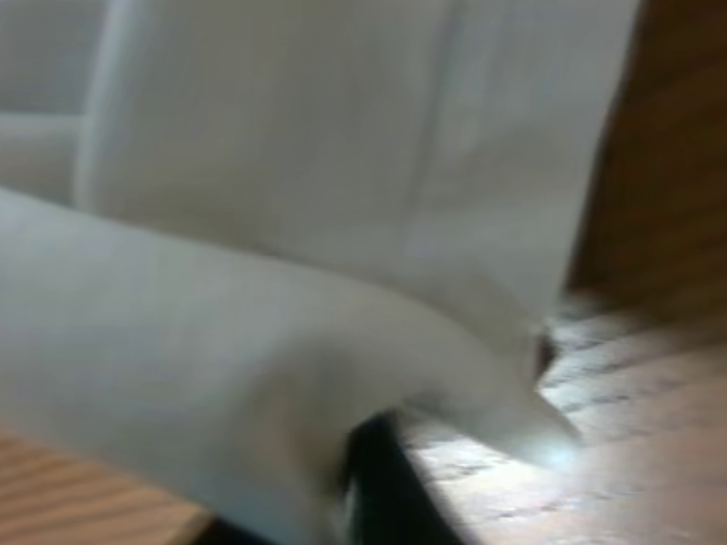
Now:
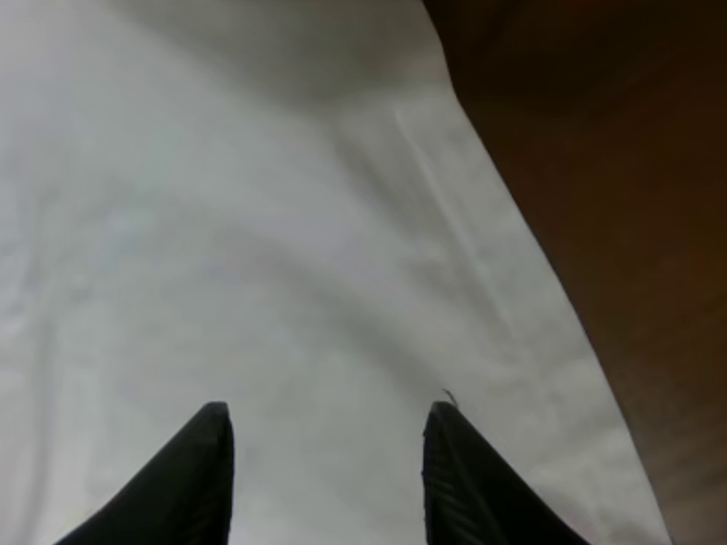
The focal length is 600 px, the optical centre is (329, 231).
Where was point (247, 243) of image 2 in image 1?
out of view
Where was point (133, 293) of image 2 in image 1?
out of view
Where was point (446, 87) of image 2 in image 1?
out of view
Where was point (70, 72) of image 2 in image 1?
out of view
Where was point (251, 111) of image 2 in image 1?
out of view
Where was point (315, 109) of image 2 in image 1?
out of view
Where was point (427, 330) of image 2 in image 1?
out of view
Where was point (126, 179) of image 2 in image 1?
out of view
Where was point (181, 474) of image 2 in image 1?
on the gripper
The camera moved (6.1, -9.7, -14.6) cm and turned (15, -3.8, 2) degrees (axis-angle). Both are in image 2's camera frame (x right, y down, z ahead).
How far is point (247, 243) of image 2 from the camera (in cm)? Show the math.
In image 1: out of view, so can't triangulate
Depth by eye ≈ 20.0 cm
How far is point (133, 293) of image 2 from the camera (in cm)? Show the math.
In image 1: out of view, so can't triangulate
Depth by eye ≈ 21.3 cm
